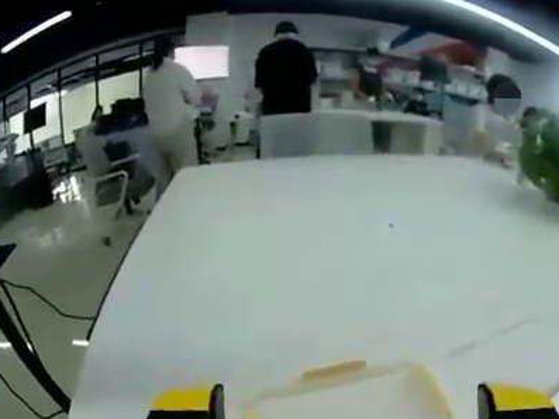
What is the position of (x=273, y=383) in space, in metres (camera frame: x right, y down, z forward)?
(-0.013, 0.165, 0.256)

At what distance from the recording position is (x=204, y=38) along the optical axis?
11.890ft

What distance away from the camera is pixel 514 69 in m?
3.945

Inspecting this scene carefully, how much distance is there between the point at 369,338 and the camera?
0.297 m

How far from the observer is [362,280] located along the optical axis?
1.301 ft

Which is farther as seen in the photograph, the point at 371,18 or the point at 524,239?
the point at 371,18

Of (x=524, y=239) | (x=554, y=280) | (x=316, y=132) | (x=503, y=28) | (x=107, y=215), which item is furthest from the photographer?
(x=503, y=28)

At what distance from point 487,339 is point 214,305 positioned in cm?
34.5

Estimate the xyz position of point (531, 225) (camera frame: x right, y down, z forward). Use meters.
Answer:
(0.582, 0.020, 0.520)

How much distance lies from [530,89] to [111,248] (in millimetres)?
6539

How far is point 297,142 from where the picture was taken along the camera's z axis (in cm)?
107.4

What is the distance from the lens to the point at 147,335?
0.328 m

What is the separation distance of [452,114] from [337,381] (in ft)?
13.137

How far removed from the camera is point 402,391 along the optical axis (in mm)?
225

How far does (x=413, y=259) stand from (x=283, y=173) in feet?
1.784

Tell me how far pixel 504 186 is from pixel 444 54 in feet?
14.608

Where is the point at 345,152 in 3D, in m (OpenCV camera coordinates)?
(0.244, -0.220, 1.110)

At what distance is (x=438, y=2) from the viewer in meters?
3.223

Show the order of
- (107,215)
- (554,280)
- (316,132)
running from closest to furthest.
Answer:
(554,280), (316,132), (107,215)

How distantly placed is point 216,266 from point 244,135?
2.427 meters

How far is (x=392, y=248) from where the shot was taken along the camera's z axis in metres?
0.472

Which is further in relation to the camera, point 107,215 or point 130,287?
point 107,215

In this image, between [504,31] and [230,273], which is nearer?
[230,273]
